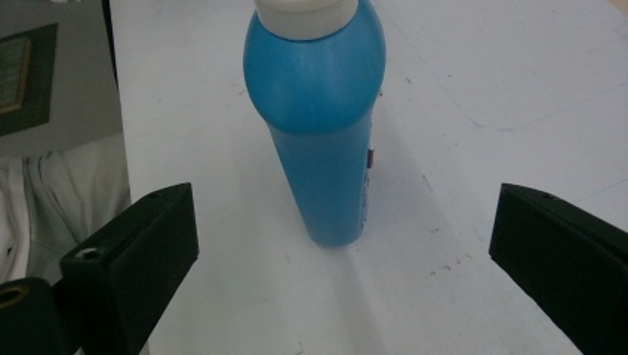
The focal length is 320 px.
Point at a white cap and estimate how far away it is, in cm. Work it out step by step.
Location: (301, 19)
Edges: (261, 19), (350, 19)
Apparent size = 350 − 261 = 89 px
Physical size ≈ 2.6 cm
Depth = focal length × physical size / apparent size = 320 × 2.6 / 89 = 9.3 cm
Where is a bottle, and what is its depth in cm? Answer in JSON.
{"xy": [314, 48], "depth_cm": 9.7}
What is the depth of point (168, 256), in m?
0.08
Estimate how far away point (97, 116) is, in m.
1.21
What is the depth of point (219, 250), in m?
0.25
